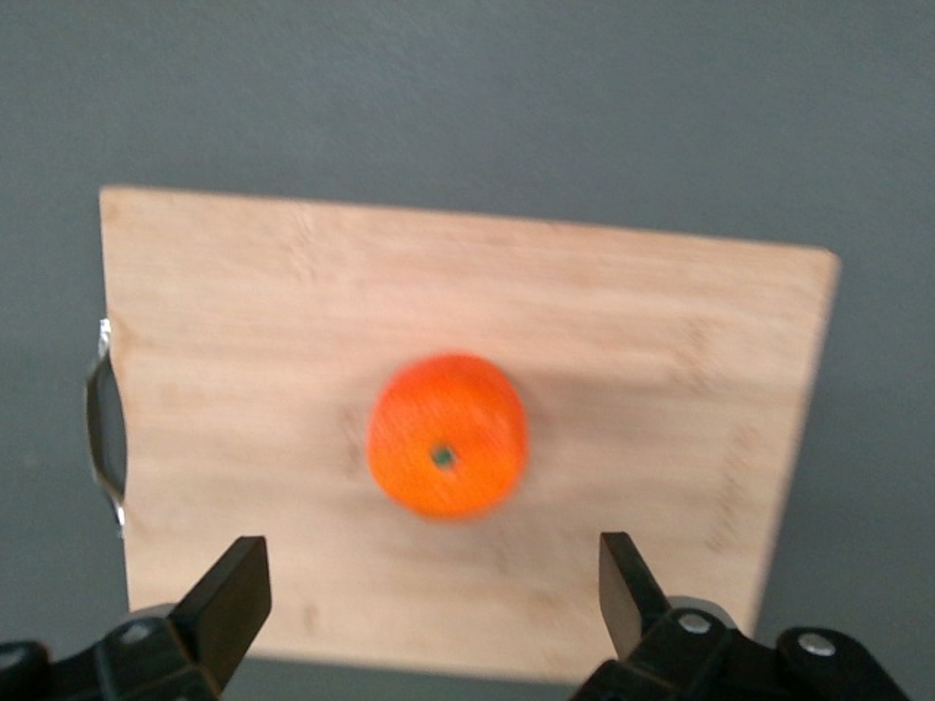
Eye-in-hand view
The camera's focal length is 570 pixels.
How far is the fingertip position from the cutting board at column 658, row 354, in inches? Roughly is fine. Roughly 6 inches
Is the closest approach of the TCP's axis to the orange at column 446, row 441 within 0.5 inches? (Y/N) N
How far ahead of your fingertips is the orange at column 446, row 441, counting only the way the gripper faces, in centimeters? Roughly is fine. Roughly 5 centimeters
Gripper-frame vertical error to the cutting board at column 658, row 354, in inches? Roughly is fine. Up: 2 inches
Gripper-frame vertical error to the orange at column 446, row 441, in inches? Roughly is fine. Up: 1 inch
